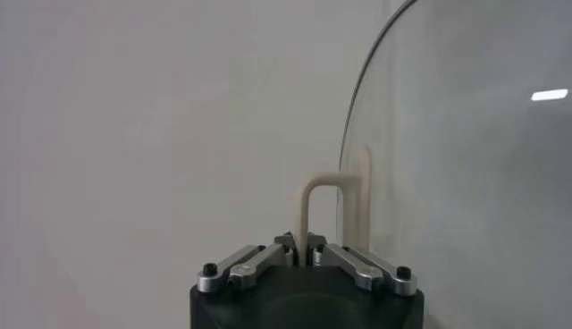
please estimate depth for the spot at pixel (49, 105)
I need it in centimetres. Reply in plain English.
The spot at pixel (49, 105) appears at a camera distance of 54.6 cm.
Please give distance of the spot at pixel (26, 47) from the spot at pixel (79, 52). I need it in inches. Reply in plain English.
The direct distance between the spot at pixel (26, 47) and the spot at pixel (79, 52) works out to 4.1 in.
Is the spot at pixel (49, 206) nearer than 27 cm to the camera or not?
No
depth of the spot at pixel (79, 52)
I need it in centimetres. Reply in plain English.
The spot at pixel (79, 52) is at a depth of 53.9 cm.
